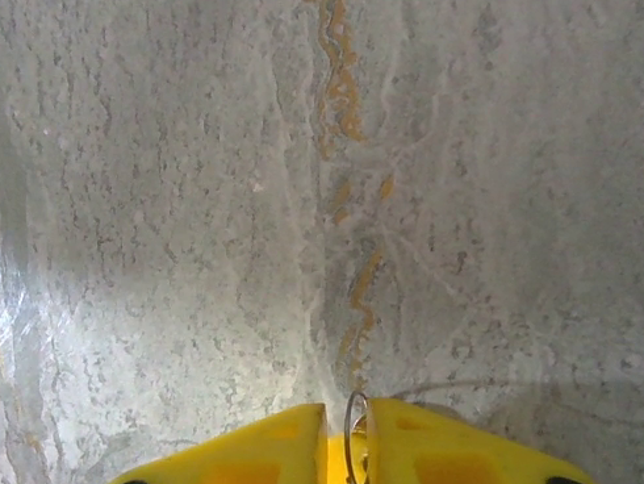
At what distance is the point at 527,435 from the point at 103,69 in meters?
0.121

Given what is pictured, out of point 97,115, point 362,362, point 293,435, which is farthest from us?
point 97,115

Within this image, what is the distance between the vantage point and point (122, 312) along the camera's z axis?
12.5 centimetres

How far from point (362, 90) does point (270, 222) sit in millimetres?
33

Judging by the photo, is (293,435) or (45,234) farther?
(45,234)

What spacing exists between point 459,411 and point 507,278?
0.026 meters

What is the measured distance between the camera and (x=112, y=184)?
12.3 centimetres

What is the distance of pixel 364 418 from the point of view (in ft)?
0.331

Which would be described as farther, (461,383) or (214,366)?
(214,366)

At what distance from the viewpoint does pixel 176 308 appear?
0.118 metres

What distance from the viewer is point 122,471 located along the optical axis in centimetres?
12.8

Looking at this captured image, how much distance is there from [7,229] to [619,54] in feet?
0.480

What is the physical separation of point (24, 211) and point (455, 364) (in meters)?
0.114

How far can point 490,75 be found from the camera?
0.089 meters

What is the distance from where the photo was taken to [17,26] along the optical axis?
132mm

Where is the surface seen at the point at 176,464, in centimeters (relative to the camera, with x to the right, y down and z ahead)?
(-2.0, 3.0, 7.1)

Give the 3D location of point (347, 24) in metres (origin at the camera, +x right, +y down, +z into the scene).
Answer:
(0.005, -0.042, 0.098)

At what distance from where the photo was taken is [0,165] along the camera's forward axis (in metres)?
0.138

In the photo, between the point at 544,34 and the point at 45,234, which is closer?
the point at 544,34

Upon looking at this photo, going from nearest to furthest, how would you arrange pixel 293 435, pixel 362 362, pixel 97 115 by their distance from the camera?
pixel 293 435 → pixel 362 362 → pixel 97 115

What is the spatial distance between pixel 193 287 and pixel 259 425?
0.141 ft

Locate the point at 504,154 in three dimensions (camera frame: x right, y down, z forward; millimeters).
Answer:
(32, -15, 89)

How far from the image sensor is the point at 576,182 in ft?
0.277
